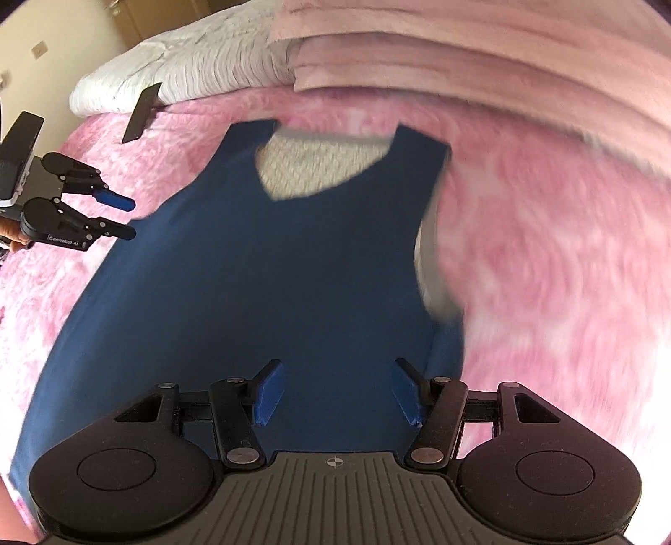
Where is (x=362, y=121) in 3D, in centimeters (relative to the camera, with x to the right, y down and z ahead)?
(5.6, -26.2, 41.5)

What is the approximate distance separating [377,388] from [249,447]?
20.9cm

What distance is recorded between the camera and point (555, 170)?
34.8cm

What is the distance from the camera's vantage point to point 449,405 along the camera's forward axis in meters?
0.08

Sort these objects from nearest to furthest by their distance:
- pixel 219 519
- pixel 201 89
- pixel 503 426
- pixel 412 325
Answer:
pixel 219 519, pixel 503 426, pixel 412 325, pixel 201 89

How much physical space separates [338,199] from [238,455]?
0.33 meters

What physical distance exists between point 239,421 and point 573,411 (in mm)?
296

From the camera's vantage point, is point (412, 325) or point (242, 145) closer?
point (412, 325)

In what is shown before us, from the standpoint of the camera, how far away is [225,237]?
0.36 metres

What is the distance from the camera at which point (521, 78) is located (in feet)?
1.00

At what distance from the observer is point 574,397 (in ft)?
0.73

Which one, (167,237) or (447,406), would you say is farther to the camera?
(167,237)

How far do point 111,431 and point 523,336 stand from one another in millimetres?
311

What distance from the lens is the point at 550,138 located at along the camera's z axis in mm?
377

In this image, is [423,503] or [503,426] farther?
[503,426]

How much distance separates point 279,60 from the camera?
45.6 centimetres

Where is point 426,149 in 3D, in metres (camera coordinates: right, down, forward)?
(0.130, -0.196, 0.366)

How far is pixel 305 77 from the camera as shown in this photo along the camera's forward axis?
440 millimetres

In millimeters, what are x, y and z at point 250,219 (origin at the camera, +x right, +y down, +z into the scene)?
(-87, -97, 365)

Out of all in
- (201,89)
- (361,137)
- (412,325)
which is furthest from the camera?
(201,89)

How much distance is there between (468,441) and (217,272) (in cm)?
29.7

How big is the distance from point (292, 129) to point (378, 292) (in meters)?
0.30

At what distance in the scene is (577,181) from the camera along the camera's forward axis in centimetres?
33.4
